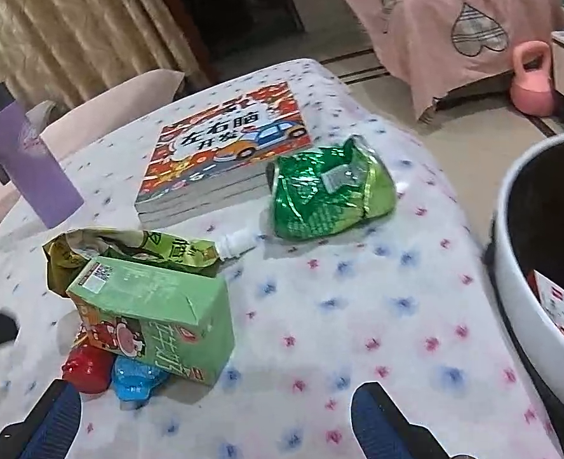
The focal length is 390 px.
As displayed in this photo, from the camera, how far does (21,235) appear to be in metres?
0.46

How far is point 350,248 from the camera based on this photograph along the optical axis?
0.775 feet

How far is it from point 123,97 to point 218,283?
5.695ft

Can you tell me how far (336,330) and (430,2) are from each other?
4.099 feet

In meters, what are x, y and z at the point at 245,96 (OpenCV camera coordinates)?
(-0.037, -0.152, 0.430)

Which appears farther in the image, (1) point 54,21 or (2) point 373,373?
(1) point 54,21

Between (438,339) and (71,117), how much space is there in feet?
6.90

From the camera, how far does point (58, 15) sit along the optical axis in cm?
180.8

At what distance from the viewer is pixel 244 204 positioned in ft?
1.03

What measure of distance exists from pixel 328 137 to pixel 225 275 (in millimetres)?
164

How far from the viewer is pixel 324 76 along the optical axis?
1.631 ft

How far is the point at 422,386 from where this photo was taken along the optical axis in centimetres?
15.4

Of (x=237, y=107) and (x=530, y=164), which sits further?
(x=237, y=107)

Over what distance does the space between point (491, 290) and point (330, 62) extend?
2.31 m

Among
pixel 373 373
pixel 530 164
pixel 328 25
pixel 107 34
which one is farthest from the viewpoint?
pixel 328 25

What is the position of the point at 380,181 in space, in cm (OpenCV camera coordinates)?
(6.1, -3.0, 23.4)

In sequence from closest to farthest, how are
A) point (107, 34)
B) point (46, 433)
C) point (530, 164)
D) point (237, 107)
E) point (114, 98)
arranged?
1. point (46, 433)
2. point (530, 164)
3. point (237, 107)
4. point (114, 98)
5. point (107, 34)

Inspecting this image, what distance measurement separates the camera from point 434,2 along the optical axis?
1.04 meters

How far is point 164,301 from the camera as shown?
178mm

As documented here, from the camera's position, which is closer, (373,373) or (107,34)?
(373,373)

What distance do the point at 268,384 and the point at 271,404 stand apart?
0.037 ft

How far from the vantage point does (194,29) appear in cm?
212.1

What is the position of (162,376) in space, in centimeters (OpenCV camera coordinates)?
(-6.4, 8.0, 19.6)
